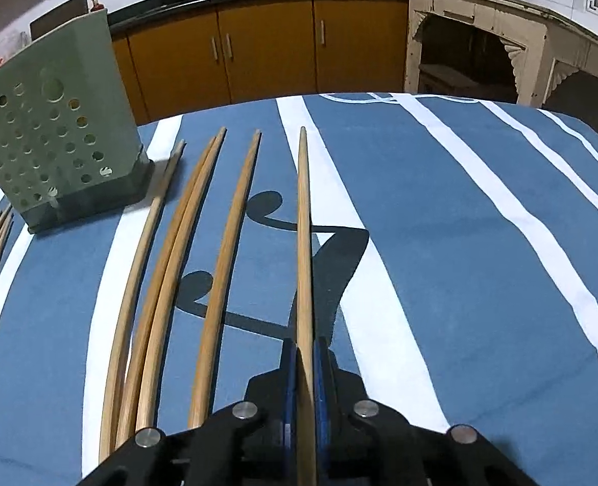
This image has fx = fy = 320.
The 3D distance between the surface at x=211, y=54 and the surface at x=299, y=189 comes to 122 centimetres.
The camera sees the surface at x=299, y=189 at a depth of 20 centimetres.
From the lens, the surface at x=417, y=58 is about 111 centimetres away.
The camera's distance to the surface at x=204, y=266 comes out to 16 centimetres.
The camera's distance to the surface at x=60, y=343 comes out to 13 centimetres.
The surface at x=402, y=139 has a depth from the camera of 25 centimetres.
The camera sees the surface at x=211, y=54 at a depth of 110 centimetres.
